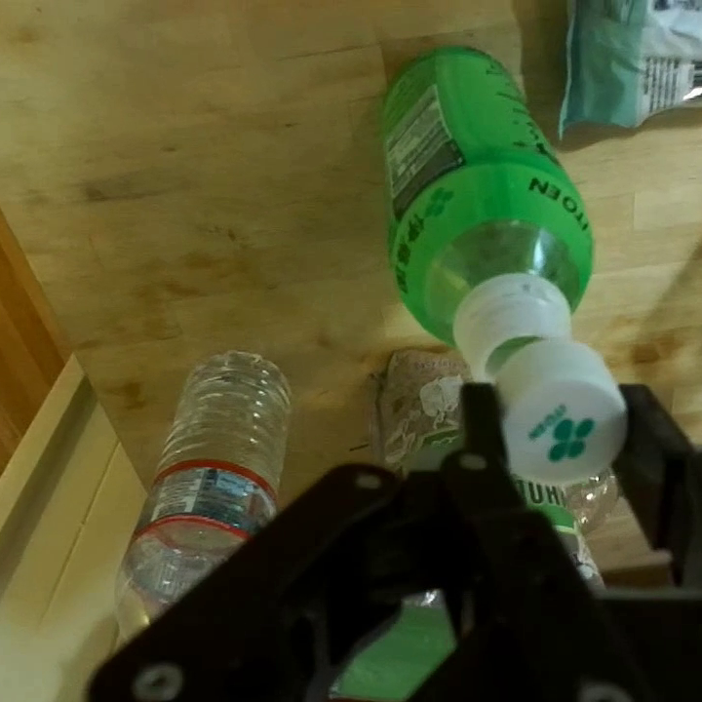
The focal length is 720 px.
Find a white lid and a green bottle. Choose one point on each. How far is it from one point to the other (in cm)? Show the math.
White lid: pixel (565, 422), depth ≈ 15.2 cm
Green bottle: pixel (491, 237), depth ≈ 19.9 cm
Difference across the image ≈ 4.8 cm
Depth difference = 19.9 − 15.2 = 4.7 cm
Total distance = √(difference across the image² + depth difference²) = √(4.8² + 4.7²) = 6.7 cm
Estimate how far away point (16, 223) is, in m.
0.365
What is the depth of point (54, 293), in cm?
38.9
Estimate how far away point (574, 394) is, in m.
0.149
